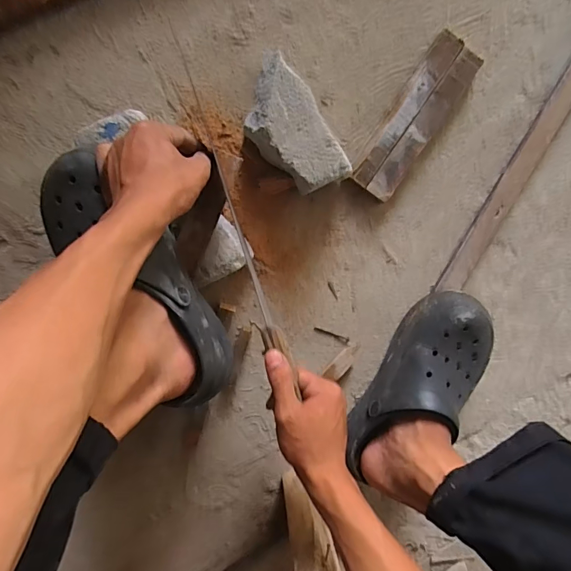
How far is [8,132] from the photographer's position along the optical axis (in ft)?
1.652

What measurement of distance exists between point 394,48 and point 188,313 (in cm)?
40.7

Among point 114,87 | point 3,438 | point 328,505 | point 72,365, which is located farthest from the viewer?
point 114,87

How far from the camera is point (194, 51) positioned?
1.665 feet

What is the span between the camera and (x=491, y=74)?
1.751 ft

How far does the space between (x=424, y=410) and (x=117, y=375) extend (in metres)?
0.340

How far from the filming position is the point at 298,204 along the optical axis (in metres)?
0.542

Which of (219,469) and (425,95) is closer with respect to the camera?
(425,95)

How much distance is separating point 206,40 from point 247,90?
0.073m

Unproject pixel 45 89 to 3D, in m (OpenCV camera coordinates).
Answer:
(-0.285, -0.232, 0.503)

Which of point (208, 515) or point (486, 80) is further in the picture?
point (208, 515)

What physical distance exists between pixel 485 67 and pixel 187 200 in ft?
1.401

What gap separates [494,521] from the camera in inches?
15.79

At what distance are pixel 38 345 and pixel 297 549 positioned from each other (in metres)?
0.371

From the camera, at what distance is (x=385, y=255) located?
1.826 ft

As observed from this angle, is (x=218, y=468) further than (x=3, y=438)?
Yes

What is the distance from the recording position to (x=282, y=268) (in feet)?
1.809

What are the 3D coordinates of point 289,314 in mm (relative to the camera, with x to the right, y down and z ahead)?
(6, 38, 559)

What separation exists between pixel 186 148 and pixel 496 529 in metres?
0.462

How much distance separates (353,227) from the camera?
1.799ft

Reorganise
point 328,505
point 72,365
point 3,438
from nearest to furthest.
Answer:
point 3,438, point 72,365, point 328,505

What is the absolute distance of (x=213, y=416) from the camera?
569mm

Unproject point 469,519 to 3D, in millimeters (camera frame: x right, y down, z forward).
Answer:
(182, 231, 419)
